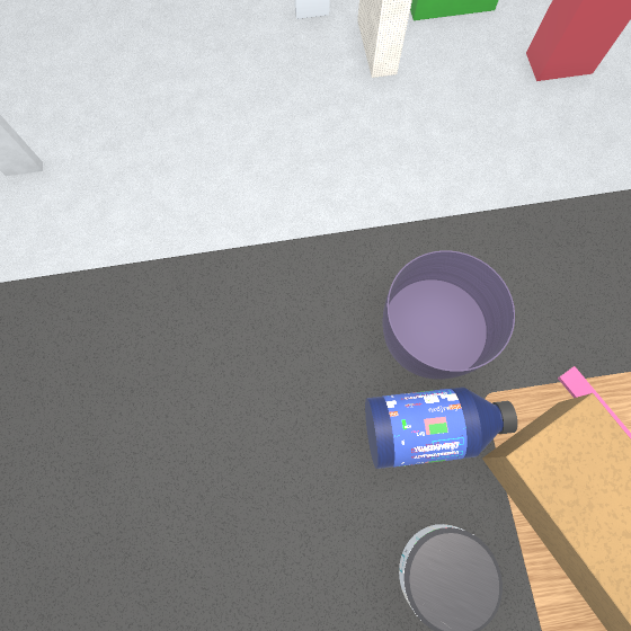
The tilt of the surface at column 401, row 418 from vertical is 77 degrees.
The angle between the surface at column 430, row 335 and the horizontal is 0 degrees.
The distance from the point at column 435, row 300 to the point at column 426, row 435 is 159 millimeters.
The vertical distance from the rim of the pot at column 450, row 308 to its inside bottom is 63 millimeters.
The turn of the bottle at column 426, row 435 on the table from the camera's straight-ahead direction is 84 degrees.
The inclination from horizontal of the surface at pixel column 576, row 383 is 0 degrees.
